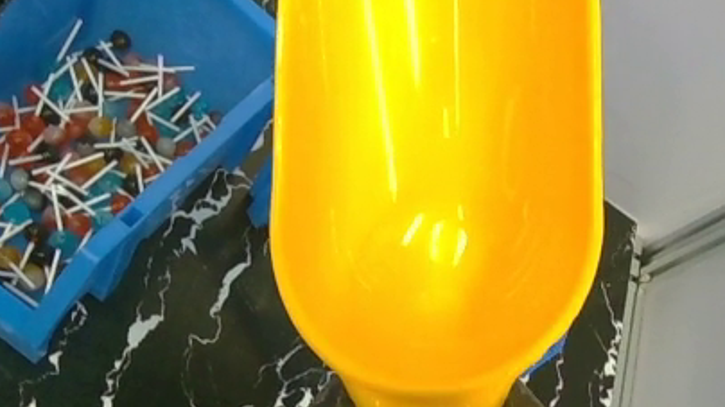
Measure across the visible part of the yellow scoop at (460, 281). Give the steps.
Real size ≈ 5.1 cm
Opposite edges: (277, 281), (591, 281)
Size in pixels = 591 - 277 = 314 px
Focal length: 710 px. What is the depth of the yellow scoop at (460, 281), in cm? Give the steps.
Depth = focal length · real size / size in pixels = 710 · 5.1 / 314 = 11.5 cm
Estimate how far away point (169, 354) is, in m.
0.454
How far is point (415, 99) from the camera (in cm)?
12.7
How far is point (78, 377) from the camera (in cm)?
42.2
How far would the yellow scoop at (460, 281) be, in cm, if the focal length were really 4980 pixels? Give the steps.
Depth = focal length · real size / size in pixels = 4980 · 5.1 / 314 = 80.9 cm
